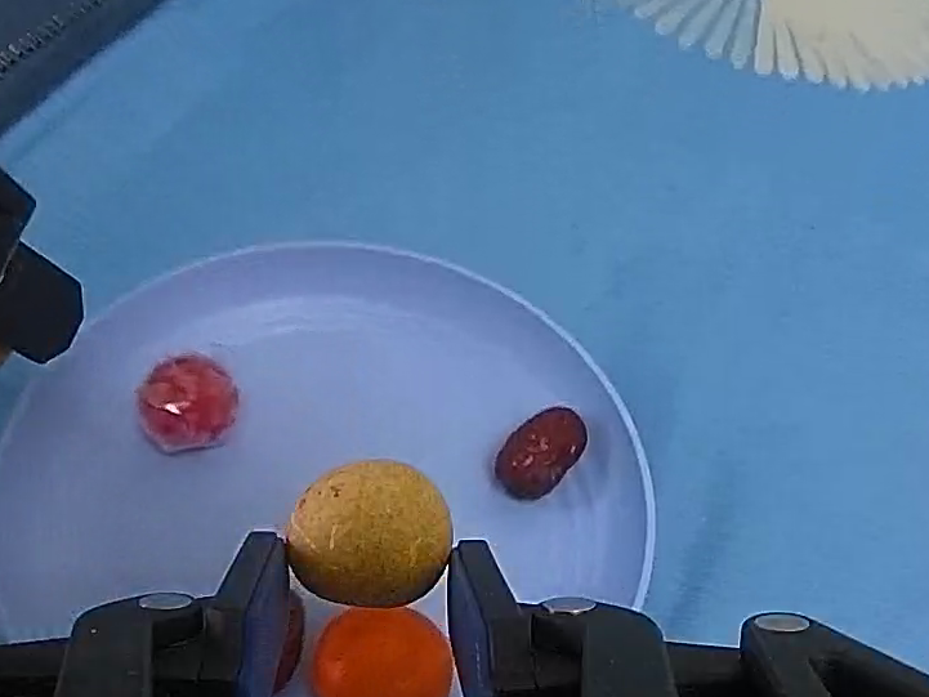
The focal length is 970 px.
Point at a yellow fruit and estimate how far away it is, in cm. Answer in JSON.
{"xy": [366, 539], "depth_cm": 13.9}
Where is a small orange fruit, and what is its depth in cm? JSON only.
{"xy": [380, 666], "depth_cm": 23.7}
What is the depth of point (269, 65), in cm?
45.7
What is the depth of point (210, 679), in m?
0.091
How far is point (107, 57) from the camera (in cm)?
43.1
